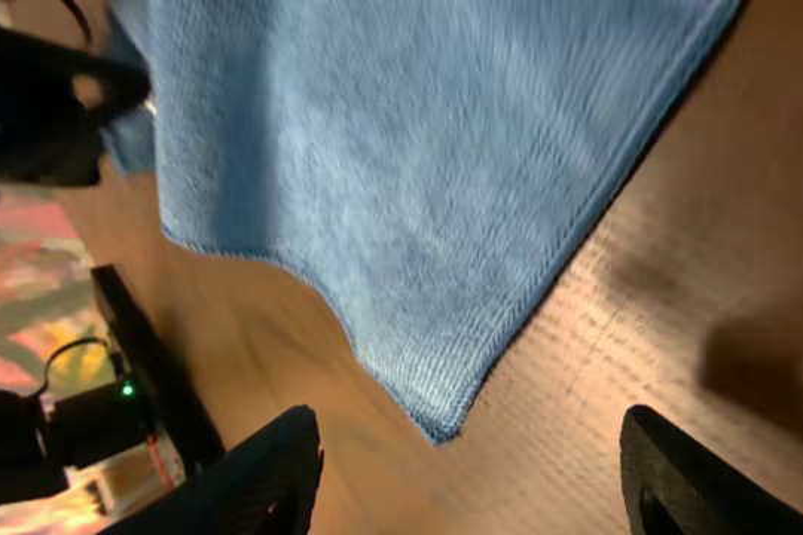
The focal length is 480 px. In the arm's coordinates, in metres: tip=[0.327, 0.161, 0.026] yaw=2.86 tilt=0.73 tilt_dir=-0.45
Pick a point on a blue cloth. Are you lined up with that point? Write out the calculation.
Blue cloth: pixel (403, 138)
Spot straight below the gripper: (566, 367)
Error right in the picture ≈ -0.058 m
Error up in the picture ≈ 0.054 m
Picture right, in the arm's axes = (cos(yaw), sin(yaw)) = (cos(2.86), sin(2.86)) = (-0.961, 0.278)
Picture up, in the arm's axes = (-sin(yaw), cos(yaw)) = (-0.278, -0.961)
Move = error right × picture right + error up × picture up = -0.058 × (-0.961, 0.278) + 0.054 × (-0.278, -0.961) = (0.041, -0.068) m
Goal = tip + move = (0.327, 0.161) + (0.041, -0.068) = (0.368, 0.093) m
Distance to move = √(0.041² + (-0.068)²) = 0.079 m
Lined up (within 0.02 m)? 0.079 ≥ 0.02, so no
